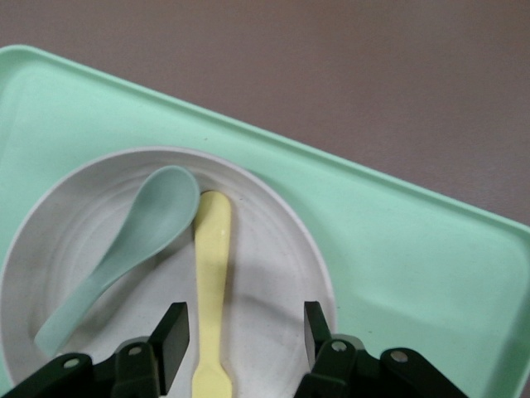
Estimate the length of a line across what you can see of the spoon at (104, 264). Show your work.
Actual size ≈ 13.5 cm
Opposite edges: (37, 332), (193, 176)
Size in pixels = √((193 − 37)² + (332 − 176)²) = 221 px
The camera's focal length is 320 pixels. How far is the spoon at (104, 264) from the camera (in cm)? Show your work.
Distance = focal length × actual size ÷ size in pixels = 320 × 13.5 ÷ 221 = 19.5 cm
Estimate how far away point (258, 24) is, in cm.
20.5
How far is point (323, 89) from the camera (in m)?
0.20
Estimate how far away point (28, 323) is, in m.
0.20
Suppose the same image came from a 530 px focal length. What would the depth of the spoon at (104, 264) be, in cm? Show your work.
Distance = focal length × actual size ÷ size in pixels = 530 × 13.5 ÷ 221 = 32.4 cm
